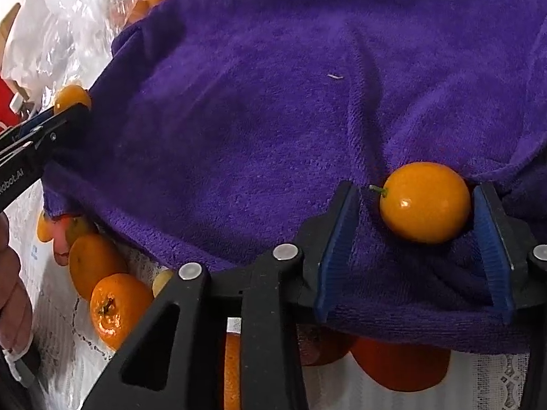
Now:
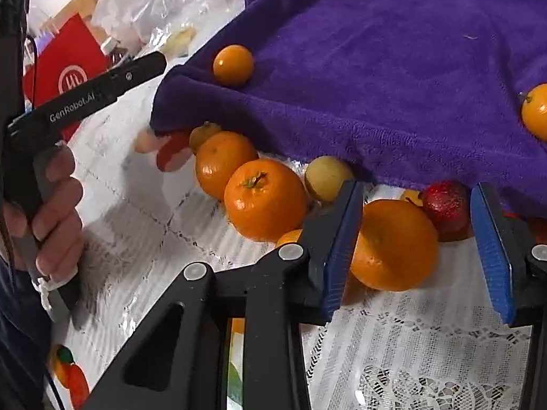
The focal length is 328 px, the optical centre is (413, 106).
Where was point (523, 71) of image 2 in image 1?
[396, 123]
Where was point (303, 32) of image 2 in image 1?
[165, 83]
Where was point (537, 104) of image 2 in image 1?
[399, 196]
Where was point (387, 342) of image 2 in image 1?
out of view
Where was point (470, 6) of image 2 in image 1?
[342, 29]
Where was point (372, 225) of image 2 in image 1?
hidden
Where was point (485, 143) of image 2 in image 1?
hidden
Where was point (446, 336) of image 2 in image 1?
out of view
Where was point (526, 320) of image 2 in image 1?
on the gripper
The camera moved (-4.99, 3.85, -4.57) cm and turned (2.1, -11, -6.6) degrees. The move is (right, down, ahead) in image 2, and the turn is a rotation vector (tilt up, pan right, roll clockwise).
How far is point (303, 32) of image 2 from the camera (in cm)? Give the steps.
Match in image 1: (165, 83)
Lens distortion: too large to triangulate
Depth ≈ 28.4 cm
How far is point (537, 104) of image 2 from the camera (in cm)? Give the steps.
Match in image 1: (399, 196)
Lens distortion: too large to triangulate
Depth ≈ 15.7 cm
